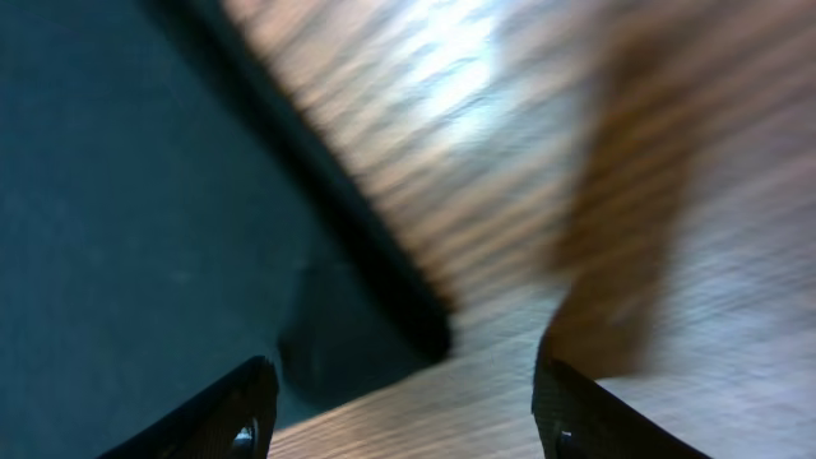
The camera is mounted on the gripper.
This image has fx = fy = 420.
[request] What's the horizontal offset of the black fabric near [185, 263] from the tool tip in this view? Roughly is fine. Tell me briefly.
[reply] Approximately 67 mm to the left.
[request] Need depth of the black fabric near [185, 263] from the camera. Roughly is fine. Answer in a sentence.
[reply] That's 125 mm.
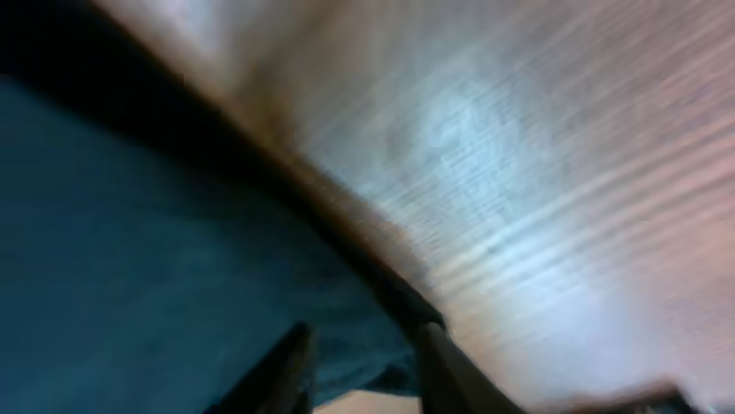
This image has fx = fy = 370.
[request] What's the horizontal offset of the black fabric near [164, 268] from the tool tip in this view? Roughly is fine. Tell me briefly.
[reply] Approximately 73 mm to the left.
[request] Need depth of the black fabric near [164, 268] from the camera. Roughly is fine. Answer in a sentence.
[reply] That's 135 mm.
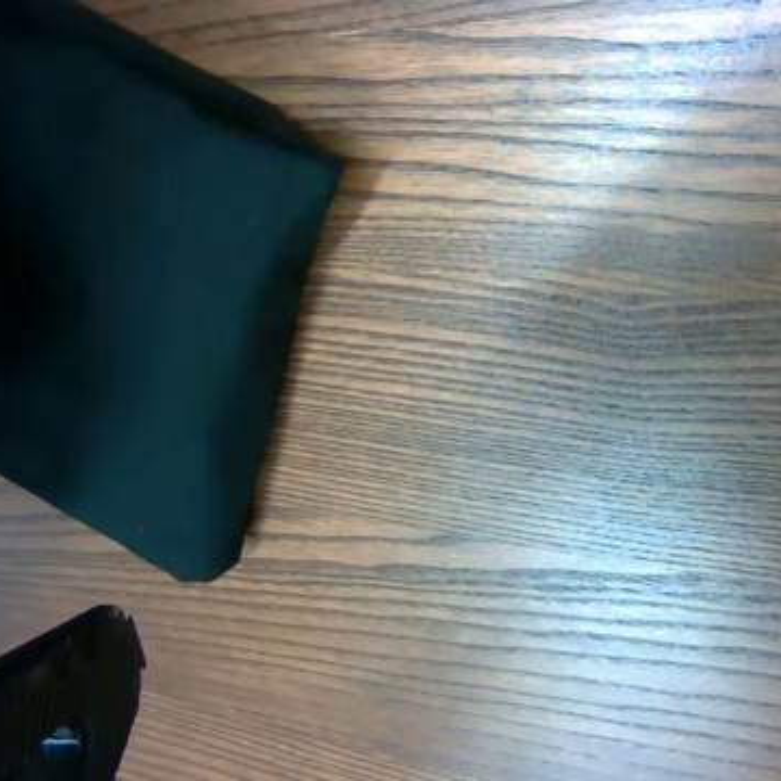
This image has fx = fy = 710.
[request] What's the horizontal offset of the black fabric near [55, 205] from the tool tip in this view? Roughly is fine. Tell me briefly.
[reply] Approximately 145 mm to the left.
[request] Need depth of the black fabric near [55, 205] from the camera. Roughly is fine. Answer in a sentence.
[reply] That's 244 mm.
